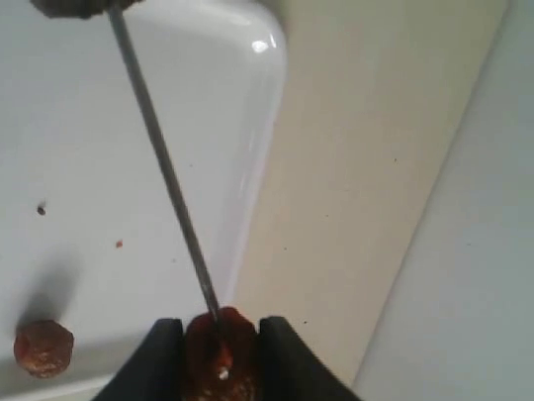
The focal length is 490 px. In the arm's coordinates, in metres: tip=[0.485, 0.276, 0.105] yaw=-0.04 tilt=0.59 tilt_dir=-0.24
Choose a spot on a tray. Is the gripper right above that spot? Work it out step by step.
Tray: at (32, 175)
Spot straight below the gripper: (63, 188)
Gap right in the image ≈ -0.012 m
Gap up in the image ≈ 0.009 m
Image right, in the arm's axes = (cos(yaw), sin(yaw)) = (cos(-0.04), sin(-0.04)) = (0.999, -0.040)
Image up, in the arm's axes = (-sin(yaw), cos(yaw)) = (0.040, 0.999)
Move = gap right · image right + gap up · image up = -0.012 · (0.999, -0.040) + 0.009 · (0.040, 0.999) = (-0.012, 0.009) m
Goal = tip + move = (0.485, 0.276) + (-0.012, 0.009) = (0.473, 0.285) m
Length of the move = √((-0.012)² + 0.009²) = 0.015 m
Lined up (within 0.02 m)? 0.015 < 0.02, so yes
